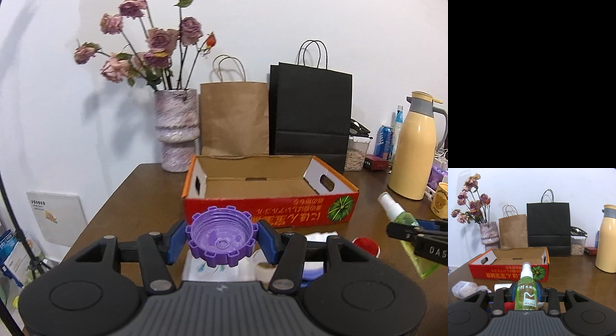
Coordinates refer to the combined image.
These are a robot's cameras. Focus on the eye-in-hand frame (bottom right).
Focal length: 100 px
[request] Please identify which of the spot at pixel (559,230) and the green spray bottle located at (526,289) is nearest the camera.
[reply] the green spray bottle located at (526,289)
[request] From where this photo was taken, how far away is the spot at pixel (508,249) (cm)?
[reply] ~54.1 cm
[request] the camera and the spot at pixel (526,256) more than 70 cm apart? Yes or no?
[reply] no
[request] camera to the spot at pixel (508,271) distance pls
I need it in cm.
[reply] ~32.3 cm
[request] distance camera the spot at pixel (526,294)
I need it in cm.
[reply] ~10.3 cm
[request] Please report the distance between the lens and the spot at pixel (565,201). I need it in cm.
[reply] ~57.0 cm
